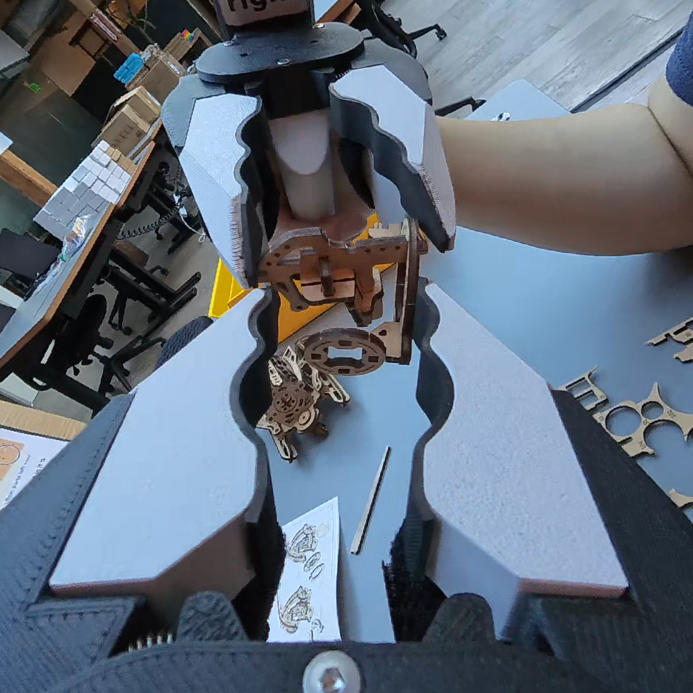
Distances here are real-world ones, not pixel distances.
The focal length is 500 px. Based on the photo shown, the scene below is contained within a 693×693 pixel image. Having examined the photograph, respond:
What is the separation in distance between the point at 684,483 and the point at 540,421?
0.276 meters

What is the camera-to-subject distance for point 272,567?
1.519ft

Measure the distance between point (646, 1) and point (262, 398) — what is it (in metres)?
2.571

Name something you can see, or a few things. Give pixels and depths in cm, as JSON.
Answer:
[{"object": "grey table", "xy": [561, 317], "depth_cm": 42.1}, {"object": "small leaflet", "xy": [311, 570], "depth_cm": 43.1}, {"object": "thin wooden stick", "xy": [370, 500], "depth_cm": 43.8}, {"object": "small wooden model assembly", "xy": [334, 279], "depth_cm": 13.9}]

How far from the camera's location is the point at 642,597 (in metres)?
0.062

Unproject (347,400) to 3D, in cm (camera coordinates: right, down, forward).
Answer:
(0.1, 5.4, 51.8)

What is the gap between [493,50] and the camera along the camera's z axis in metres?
2.564

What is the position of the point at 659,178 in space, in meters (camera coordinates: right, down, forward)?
(0.196, -0.106, 0.311)

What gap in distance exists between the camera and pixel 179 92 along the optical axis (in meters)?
0.200

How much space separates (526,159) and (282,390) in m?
0.309

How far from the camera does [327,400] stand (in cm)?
56.4

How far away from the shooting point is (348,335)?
0.441ft

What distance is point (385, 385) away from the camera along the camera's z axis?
1.691 ft

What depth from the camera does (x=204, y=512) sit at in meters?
0.073
